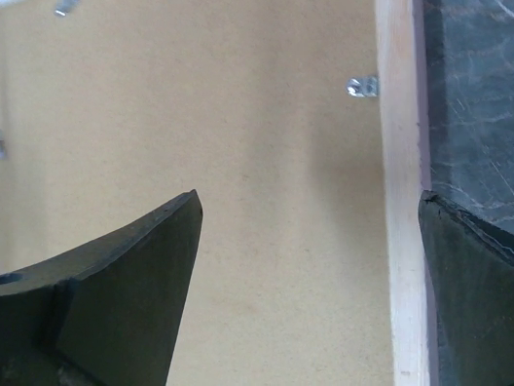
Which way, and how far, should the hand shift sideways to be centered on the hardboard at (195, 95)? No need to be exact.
left by 6 centimeters
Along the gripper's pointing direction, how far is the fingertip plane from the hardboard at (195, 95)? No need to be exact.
9 centimeters
